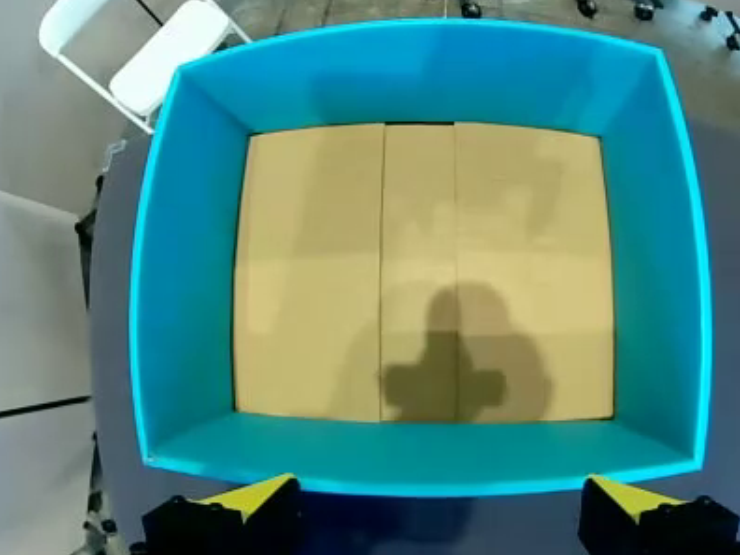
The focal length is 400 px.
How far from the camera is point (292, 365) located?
0.350m

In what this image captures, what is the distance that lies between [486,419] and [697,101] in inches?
63.52

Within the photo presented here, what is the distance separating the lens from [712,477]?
0.259 meters

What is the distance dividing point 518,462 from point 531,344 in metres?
0.130

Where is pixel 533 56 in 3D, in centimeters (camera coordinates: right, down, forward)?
(11.0, -16.9, 24.3)

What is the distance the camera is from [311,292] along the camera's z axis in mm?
356

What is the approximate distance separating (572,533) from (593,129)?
0.399 metres

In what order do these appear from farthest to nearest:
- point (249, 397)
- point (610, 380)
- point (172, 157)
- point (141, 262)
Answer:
1. point (249, 397)
2. point (610, 380)
3. point (172, 157)
4. point (141, 262)

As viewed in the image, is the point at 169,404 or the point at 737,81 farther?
the point at 737,81

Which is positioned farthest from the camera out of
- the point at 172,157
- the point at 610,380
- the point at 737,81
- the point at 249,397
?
the point at 737,81

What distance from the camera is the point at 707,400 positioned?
0.164 metres

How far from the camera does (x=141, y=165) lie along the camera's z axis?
0.427 m

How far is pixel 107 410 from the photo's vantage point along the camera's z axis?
39.4cm

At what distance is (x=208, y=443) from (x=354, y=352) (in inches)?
5.85

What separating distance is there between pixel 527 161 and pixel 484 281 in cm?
12.3

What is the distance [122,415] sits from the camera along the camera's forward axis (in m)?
0.388

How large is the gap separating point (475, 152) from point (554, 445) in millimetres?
262

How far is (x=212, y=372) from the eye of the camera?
32.7 centimetres

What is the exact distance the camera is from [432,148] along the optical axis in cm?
35.4

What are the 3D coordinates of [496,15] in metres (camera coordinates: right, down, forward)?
(0.417, -1.029, 1.224)

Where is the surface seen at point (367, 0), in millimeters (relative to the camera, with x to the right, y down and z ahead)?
(-69, -1100, 1290)

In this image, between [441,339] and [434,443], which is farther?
[441,339]

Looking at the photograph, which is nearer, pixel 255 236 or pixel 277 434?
pixel 277 434
